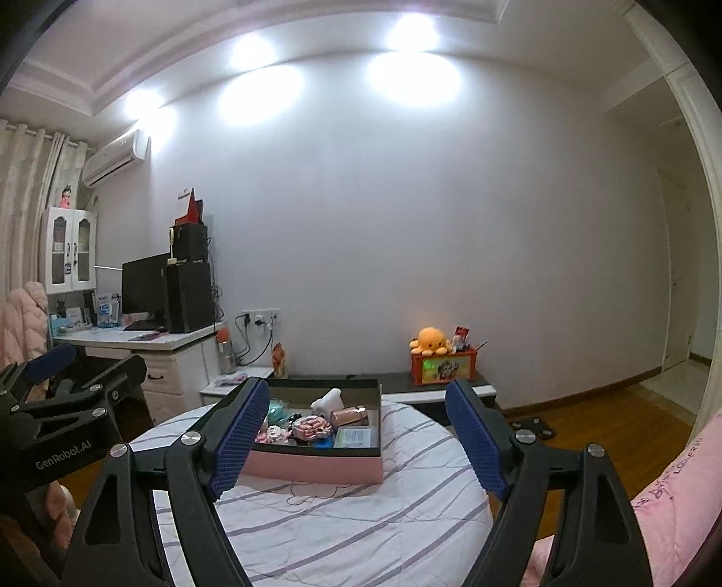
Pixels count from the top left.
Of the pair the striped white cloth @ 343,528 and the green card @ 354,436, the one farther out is the green card.
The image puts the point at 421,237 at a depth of 1.48 m.
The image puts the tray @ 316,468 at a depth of 0.31 m.
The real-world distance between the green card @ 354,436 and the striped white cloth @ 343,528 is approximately 0.15 m.
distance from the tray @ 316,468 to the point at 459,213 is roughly 1.51 m
